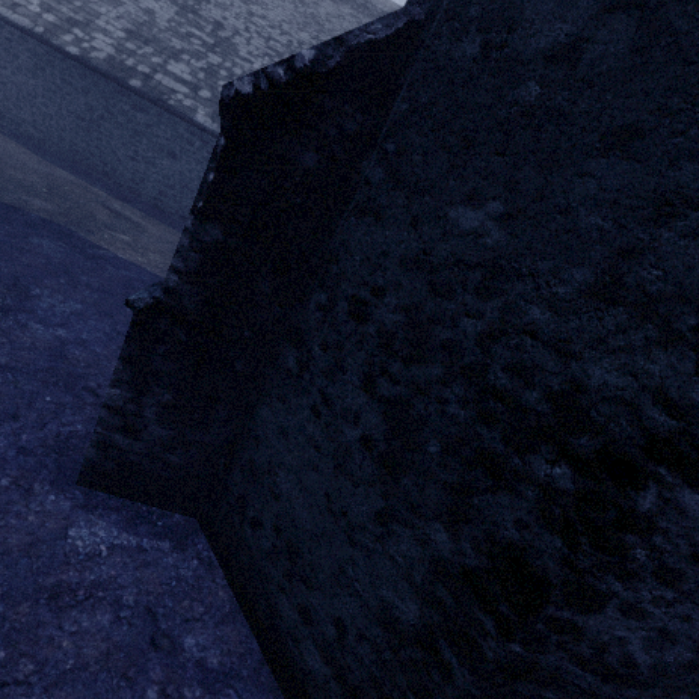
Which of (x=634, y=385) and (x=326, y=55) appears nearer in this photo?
(x=634, y=385)

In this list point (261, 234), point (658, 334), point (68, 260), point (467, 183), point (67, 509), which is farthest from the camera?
point (68, 260)

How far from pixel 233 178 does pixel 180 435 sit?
252cm

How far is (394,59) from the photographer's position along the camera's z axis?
3.76 metres

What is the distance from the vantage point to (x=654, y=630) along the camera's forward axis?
249cm

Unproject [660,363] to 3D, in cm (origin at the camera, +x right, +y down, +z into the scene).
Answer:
(148, 8, 236)

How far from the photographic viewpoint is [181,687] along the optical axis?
143 inches

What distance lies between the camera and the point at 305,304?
4.28 m

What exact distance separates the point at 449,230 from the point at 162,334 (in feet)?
8.78

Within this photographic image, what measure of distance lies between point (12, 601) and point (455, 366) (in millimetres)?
3946

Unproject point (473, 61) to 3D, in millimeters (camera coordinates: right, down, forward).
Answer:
(784, -1819, 3341)

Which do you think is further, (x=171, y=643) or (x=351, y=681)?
(x=171, y=643)

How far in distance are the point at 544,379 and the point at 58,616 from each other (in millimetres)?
4142

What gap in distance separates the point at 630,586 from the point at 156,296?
4.02 m

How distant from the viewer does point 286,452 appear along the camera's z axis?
14.0ft

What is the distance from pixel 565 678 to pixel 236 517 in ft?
10.4

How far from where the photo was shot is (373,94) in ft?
12.6

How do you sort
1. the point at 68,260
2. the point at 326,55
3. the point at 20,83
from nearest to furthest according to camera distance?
the point at 326,55
the point at 68,260
the point at 20,83

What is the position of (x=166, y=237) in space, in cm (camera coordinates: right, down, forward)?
(-510, -302, 1367)

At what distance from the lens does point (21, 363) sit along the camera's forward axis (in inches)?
246

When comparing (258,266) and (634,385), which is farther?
(258,266)

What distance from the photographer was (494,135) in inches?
124

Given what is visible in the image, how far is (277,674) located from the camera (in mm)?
4037
